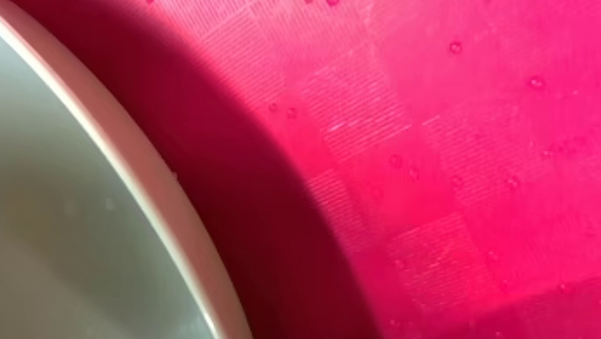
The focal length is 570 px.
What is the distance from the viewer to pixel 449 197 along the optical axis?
0.077 meters

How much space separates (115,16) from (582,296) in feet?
0.252

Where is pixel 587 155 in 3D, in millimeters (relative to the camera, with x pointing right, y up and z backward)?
(34, 1, -70)

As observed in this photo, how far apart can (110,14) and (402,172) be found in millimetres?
50

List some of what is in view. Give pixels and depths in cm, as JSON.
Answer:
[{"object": "tray", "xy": [108, 252], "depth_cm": 9.8}]

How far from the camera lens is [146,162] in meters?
0.087

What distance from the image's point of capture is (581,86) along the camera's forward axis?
6.8 cm

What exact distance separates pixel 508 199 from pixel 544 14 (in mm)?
22

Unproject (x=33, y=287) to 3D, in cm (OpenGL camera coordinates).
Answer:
(-5.3, -2.3, -10.6)

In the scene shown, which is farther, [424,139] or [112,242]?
[112,242]

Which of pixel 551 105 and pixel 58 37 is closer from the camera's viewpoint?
pixel 551 105

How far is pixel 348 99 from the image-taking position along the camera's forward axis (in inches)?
3.05

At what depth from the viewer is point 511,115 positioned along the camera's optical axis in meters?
0.072

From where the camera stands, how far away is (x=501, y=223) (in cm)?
7.5

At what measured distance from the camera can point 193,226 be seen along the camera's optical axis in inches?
3.49

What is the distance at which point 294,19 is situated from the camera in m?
0.077
